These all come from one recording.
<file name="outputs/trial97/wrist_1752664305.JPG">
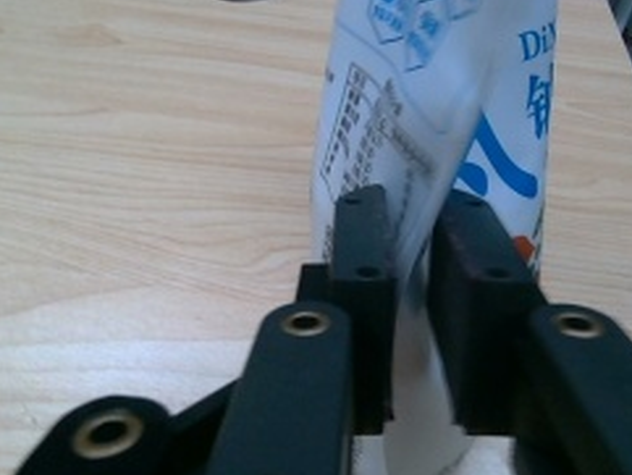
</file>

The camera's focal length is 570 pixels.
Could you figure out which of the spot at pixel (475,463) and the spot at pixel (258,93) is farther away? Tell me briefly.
the spot at pixel (258,93)
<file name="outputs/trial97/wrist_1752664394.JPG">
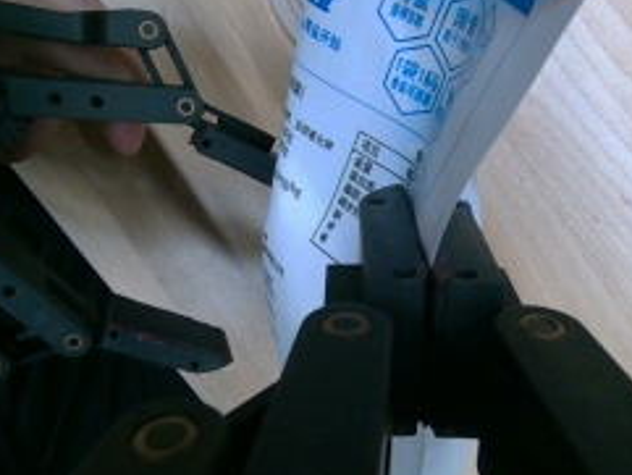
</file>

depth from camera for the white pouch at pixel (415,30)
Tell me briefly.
11.0 centimeters.
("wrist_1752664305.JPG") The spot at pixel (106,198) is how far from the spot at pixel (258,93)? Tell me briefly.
Approximately 9.5 centimeters.
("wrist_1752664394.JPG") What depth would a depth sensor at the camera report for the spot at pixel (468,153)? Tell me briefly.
9.9 centimeters from the camera.
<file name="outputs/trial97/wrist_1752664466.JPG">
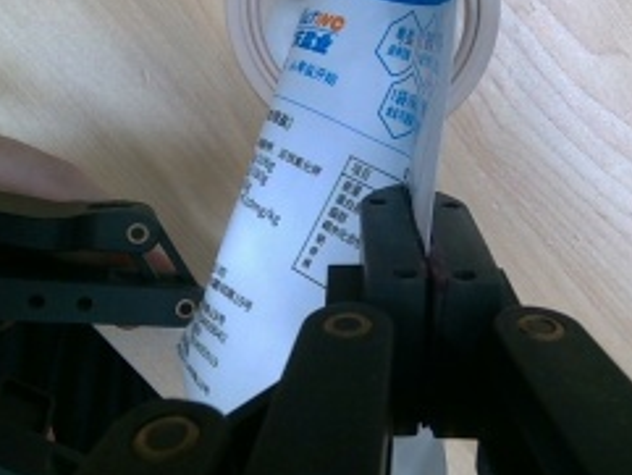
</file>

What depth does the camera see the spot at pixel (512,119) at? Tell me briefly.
25.3 centimeters.
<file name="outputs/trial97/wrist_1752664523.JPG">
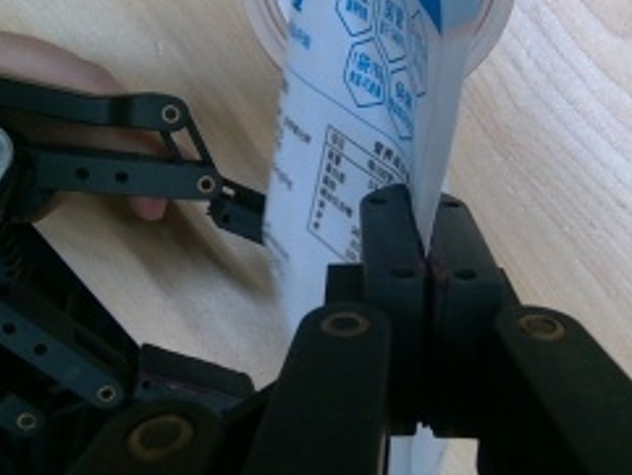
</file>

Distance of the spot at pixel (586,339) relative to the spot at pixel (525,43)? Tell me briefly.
Estimated: 20.7 centimeters.
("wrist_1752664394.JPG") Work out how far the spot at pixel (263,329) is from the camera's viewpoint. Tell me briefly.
26.5 centimeters or so.
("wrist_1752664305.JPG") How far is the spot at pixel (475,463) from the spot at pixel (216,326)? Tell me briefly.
Close to 9.4 centimeters.
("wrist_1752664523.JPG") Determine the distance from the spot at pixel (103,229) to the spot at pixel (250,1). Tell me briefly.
Estimated: 14.4 centimeters.
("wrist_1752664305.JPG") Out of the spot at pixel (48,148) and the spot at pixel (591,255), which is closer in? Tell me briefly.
That would be the spot at pixel (591,255).
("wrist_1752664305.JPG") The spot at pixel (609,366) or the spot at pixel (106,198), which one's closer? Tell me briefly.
It's the spot at pixel (609,366).
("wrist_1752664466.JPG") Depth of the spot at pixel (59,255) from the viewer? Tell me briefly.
I'd estimate 14.5 centimeters.
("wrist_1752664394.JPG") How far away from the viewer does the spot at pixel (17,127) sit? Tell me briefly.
I'd estimate 15.6 centimeters.
